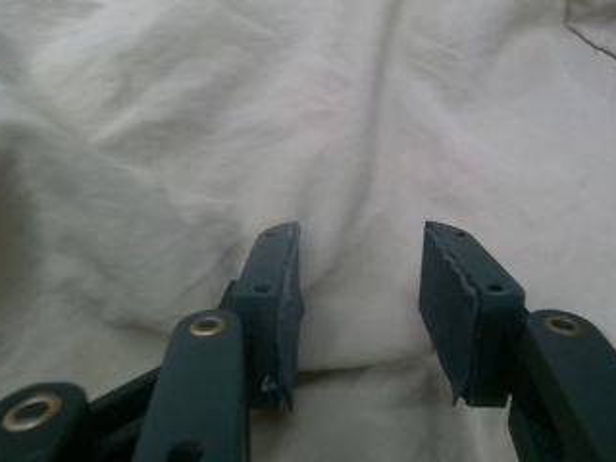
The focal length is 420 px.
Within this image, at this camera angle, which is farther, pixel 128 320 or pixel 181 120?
pixel 181 120

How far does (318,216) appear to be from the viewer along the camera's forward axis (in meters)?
0.11

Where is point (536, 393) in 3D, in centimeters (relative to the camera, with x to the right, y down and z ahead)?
(3.5, 2.5, 6.2)

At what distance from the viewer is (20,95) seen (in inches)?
4.37

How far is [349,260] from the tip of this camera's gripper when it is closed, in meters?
0.008

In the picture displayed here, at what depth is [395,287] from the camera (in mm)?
103

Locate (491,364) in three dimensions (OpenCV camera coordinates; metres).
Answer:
(0.032, 0.023, 0.072)

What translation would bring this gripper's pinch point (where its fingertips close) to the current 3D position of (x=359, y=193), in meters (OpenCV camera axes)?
(0.001, -0.018, 0.001)

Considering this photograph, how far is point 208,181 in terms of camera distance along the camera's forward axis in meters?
0.11

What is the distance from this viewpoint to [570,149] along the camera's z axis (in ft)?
0.50

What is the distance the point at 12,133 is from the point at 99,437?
0.08m

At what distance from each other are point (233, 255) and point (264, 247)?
15 mm

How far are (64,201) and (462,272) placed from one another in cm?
9.0

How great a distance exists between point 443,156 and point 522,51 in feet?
0.25

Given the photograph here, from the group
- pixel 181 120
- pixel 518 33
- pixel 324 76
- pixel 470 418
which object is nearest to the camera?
pixel 470 418

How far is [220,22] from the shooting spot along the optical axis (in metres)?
0.14

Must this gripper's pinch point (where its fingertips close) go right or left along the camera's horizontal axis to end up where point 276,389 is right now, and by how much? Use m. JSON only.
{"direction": "left", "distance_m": 0.019}

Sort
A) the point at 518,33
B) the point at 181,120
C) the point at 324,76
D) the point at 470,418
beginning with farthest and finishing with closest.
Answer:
1. the point at 518,33
2. the point at 324,76
3. the point at 181,120
4. the point at 470,418

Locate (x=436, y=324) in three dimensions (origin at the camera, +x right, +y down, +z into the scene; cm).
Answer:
(2.8, 2.0, 8.9)

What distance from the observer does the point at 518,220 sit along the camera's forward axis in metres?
0.12

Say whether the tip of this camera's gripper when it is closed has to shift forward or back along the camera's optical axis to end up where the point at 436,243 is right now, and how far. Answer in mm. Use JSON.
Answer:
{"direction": "back", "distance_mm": 24}

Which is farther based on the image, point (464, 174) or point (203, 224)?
point (464, 174)

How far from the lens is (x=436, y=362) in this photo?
0.10 meters

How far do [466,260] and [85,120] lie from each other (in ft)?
0.33

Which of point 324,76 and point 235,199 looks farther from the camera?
point 324,76

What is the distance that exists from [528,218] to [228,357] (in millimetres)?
101

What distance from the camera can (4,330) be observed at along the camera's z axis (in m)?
0.09
